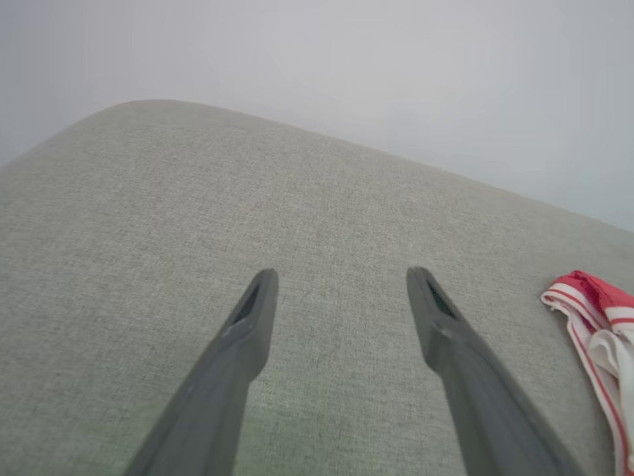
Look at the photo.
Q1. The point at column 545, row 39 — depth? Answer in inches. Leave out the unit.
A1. 14.8

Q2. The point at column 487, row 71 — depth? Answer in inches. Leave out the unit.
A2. 16.3

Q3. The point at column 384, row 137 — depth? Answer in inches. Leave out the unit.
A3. 19.6

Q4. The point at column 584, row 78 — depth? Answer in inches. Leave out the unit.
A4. 15.7

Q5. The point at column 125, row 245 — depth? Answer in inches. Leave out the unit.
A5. 7.9

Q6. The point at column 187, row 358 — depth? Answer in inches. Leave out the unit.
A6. 6.2

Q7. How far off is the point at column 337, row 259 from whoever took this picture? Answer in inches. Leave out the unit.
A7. 8.5

